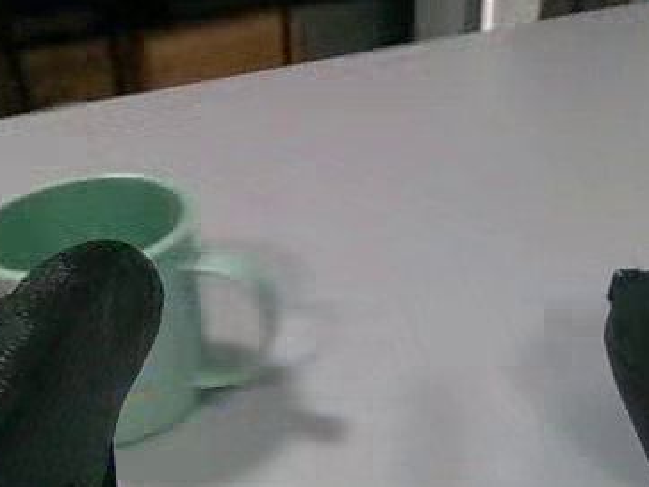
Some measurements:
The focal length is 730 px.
**Estimate the distance between the camera and the point at [189, 341]. Reply in plain English.**
I'd estimate 0.268 m.

**What's the length of the vector from the point at [77, 354] to the point at [264, 204]? Reply in plain English.**
My estimate is 0.364 m.

**Quick check: how far is the point at [43, 277] from the point at [646, 414]? Reply in plain English.**
roughly 0.075 m

